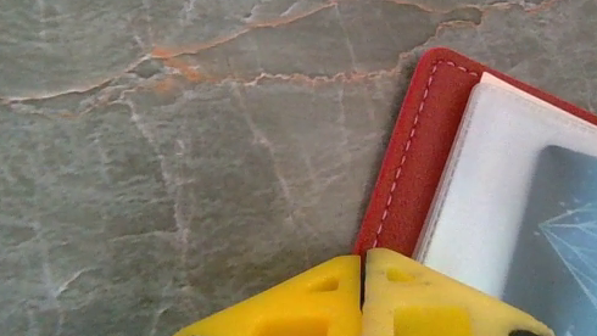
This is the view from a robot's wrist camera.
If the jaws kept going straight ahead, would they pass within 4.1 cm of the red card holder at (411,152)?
yes

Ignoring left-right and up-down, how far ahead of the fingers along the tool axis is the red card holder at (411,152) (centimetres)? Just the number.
1.9

